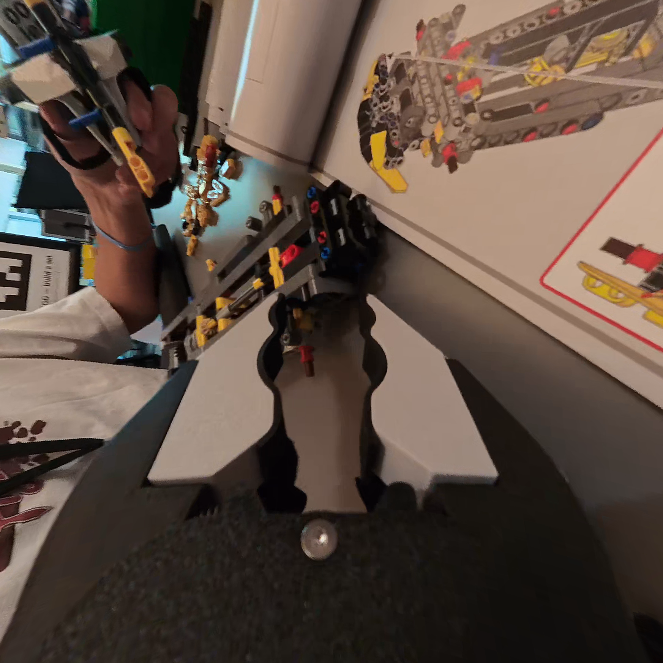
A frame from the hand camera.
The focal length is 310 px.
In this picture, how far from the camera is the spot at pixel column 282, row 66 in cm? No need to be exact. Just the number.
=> 14
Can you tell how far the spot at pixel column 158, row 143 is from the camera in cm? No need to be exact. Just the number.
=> 25
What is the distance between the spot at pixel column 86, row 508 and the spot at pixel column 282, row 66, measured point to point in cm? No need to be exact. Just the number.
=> 18
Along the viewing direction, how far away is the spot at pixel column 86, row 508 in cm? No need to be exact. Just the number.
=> 6
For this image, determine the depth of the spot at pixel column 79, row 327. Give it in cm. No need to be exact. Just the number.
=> 41
